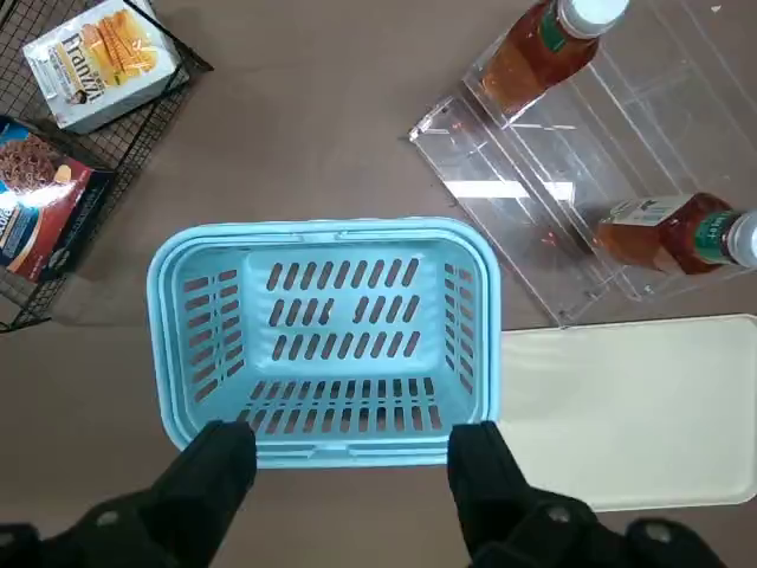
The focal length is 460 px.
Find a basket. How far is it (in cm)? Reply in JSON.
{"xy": [340, 336], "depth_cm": 60.0}
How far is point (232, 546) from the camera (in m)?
0.651
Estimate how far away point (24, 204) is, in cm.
52.1
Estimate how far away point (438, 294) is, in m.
0.586
